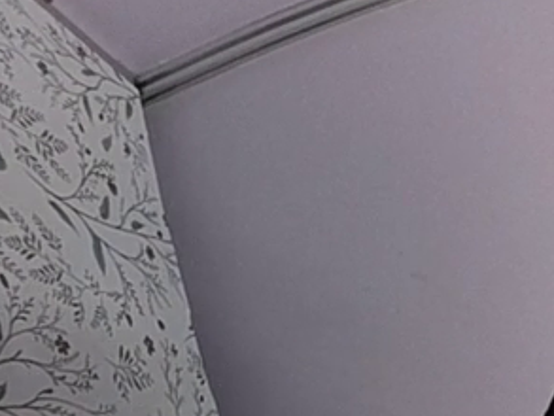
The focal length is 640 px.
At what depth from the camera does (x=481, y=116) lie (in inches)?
26.82

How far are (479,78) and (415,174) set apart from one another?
0.137 meters

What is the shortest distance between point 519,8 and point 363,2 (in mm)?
185

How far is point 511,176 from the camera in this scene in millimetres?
652

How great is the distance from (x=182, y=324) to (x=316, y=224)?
0.186m

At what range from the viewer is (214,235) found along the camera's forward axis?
735 mm

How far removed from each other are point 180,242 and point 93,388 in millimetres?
324

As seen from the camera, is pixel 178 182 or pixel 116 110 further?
pixel 178 182

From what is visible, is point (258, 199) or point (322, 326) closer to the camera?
point (322, 326)

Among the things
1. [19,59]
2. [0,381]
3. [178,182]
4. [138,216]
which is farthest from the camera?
[178,182]

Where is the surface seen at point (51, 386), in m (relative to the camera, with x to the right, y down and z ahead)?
(-0.147, 0.110, 0.388)

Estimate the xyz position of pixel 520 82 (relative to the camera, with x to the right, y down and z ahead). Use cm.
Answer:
(26.8, -14.6, 67.8)

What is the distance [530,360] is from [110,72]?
0.532 metres

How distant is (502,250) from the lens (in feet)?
2.079

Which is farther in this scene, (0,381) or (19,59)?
(19,59)

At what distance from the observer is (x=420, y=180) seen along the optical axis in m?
0.681

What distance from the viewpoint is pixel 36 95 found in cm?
50.7

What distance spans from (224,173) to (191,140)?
2.52 inches

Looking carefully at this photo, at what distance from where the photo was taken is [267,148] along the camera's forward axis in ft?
2.449

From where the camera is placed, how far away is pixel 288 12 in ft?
2.494

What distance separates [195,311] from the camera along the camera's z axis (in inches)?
28.12

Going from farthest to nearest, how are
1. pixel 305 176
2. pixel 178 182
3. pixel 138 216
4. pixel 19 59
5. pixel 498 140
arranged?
pixel 178 182
pixel 305 176
pixel 498 140
pixel 138 216
pixel 19 59

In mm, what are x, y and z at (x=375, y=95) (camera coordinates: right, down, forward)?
(110, -129, 725)
